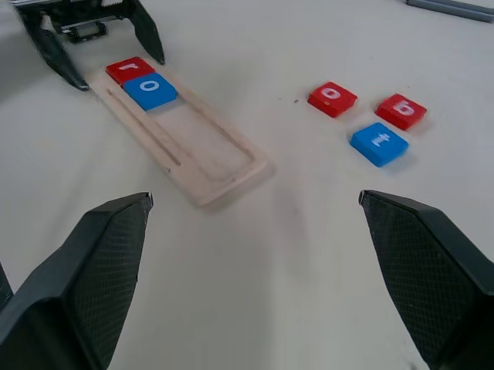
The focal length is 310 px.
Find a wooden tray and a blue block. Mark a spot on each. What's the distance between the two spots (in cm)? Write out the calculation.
Wooden tray: at (208, 158), depth ≈ 22.2 cm
Blue block: at (376, 142), depth ≈ 22.9 cm
Gap in the image plane ≈ 12.6 cm
Depth gap = 22.9 - 22.2 = 0.7 cm
Distance = √(gap in the image plane² + depth gap²) = √(12.6² + 0.7²) = 12.6 cm
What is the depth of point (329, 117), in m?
0.264
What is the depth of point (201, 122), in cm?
24.7
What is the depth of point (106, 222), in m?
0.071
